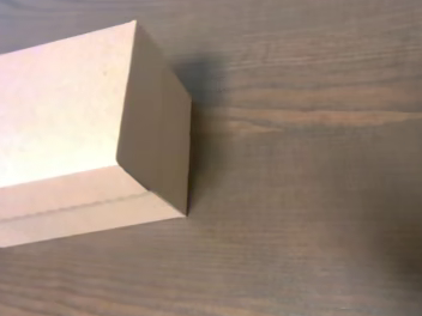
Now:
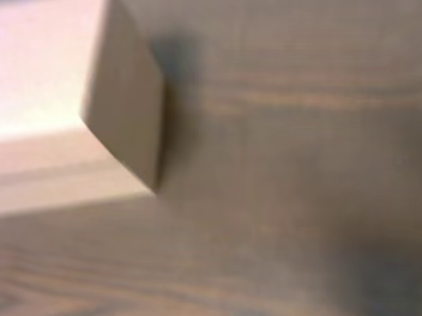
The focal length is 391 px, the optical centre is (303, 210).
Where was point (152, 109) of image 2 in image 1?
[181, 134]
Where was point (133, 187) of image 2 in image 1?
[165, 211]
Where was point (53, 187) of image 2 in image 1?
[93, 215]
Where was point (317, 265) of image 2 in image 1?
[343, 286]
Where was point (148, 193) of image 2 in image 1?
[179, 215]
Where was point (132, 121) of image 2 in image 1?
[162, 150]
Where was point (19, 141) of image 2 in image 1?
[61, 180]
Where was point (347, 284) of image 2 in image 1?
[372, 305]
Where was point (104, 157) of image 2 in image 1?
[138, 189]
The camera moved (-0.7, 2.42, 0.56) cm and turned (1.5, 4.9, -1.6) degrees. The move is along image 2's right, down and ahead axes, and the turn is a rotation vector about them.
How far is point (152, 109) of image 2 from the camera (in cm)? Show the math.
In image 1: (181, 134)
Lens distortion: small
With the camera's turn undone = (181, 134) rotated by (-1.5, -4.9, 1.6) degrees = (146, 138)
Parallax in y = 138 - 109 = 29 px
Pixels from centre = 138 - 210 = -72 px
Depth = (focal length * move down - pixels from centre * move ahead) / parallax = (391 * 2.42 - (-72) * 0.56) / 29 = (946.22 - (-40.32)) / 29 = 986.54 / 29 = 34.0 cm
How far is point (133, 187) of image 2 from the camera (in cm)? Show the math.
In image 1: (165, 211)
Lens distortion: small
With the camera's turn undone = (165, 211) rotated by (-1.5, -4.9, 1.6) degrees = (126, 217)
Parallax in y = 217 - 187 = 30 px
Pixels from centre = 217 - 210 = 7 px
Depth = (focal length * move down - pixels from centre * move ahead) / parallax = (391 * 2.42 - 7 * 0.56) / 30 = (946.22 - 3.92) / 30 = 942.3 / 30 = 31.4 cm
